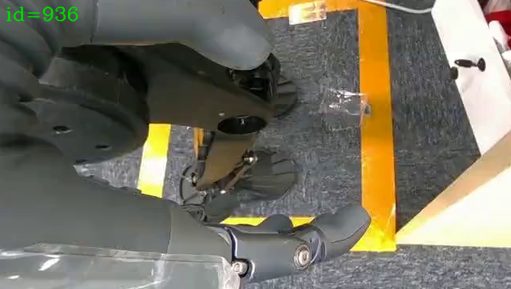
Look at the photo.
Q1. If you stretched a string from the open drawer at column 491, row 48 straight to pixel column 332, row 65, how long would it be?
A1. My estimate is 312 mm.

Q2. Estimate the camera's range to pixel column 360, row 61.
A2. Close to 753 mm.

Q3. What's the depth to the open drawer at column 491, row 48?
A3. 543 mm.

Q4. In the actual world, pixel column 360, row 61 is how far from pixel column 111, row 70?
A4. ~649 mm

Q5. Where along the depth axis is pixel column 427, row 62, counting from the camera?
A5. Roughly 712 mm.

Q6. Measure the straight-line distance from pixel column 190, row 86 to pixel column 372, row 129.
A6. My estimate is 529 mm.

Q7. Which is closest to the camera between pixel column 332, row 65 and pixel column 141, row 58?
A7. Pretty sure it's pixel column 141, row 58.

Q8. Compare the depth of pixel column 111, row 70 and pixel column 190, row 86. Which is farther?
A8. Pixel column 190, row 86 sits farther back.

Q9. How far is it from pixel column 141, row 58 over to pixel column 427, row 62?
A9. Roughly 669 mm in a straight line.

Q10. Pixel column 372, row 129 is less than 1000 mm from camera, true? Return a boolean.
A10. true

